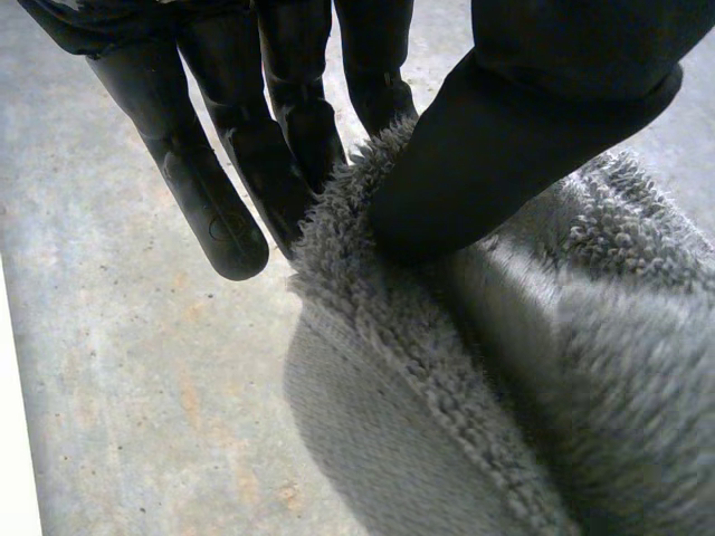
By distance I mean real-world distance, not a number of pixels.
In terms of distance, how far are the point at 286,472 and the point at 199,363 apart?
0.708 ft

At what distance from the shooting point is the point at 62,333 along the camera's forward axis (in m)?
0.680

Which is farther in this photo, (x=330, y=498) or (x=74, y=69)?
(x=74, y=69)

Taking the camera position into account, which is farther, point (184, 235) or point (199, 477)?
point (184, 235)

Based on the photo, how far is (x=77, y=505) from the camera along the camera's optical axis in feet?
1.989

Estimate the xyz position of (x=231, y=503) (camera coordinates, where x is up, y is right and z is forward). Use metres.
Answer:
(-0.335, -0.183, 0.630)

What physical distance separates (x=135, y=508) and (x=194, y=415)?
14.2 cm

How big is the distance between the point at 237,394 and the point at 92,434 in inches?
8.36

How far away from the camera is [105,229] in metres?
0.743

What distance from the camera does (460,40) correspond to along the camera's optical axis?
992 millimetres

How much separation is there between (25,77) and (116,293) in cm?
47.3

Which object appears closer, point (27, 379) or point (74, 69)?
point (27, 379)

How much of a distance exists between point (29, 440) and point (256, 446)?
0.323 m

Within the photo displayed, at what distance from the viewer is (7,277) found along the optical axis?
69.9 centimetres

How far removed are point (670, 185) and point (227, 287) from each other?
0.922m

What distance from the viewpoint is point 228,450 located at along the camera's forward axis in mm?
654

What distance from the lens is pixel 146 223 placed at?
75.7 centimetres

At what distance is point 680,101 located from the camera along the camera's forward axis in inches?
39.00

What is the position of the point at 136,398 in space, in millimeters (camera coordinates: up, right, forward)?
(-193, -337, 663)

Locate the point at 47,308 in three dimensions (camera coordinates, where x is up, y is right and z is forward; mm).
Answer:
(-59, -493, 689)

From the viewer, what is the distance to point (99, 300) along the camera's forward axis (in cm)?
70.4
